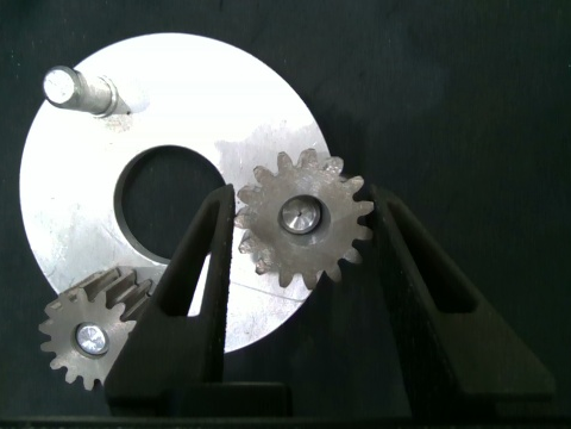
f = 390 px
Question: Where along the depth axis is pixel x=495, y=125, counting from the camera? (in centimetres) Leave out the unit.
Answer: 15.5

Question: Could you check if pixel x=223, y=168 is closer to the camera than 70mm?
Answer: No.

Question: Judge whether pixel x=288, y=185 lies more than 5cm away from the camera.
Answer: Yes.

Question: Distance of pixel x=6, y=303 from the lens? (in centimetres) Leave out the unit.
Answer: 17.9

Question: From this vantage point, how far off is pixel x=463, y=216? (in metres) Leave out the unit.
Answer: 0.162

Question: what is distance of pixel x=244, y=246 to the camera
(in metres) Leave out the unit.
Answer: 0.114

